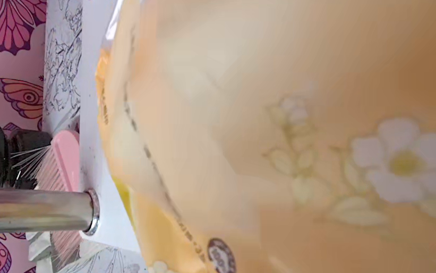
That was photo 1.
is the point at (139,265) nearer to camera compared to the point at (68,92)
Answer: Yes.
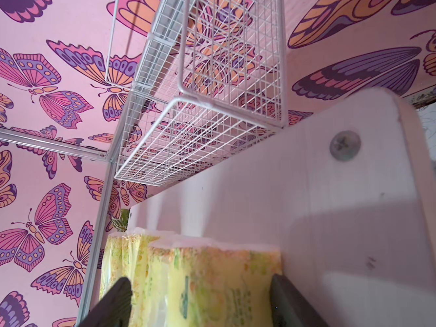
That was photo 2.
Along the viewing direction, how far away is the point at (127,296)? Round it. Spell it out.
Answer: Nine centimetres.
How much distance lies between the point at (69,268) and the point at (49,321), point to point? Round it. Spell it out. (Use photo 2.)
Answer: Fourteen centimetres.
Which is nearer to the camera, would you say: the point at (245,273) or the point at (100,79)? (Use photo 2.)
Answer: The point at (245,273).
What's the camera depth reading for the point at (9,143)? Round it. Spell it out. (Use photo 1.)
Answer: Forty-four centimetres.
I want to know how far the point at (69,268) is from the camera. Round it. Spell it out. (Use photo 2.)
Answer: Seventy centimetres.
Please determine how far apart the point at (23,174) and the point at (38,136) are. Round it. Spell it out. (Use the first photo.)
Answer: Six centimetres.
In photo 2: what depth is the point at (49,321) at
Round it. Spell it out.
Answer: Sixty-four centimetres.
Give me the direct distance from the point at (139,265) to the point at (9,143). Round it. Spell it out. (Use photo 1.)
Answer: Twenty-seven centimetres.
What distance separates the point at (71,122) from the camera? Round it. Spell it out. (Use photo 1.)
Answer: Forty-three centimetres.
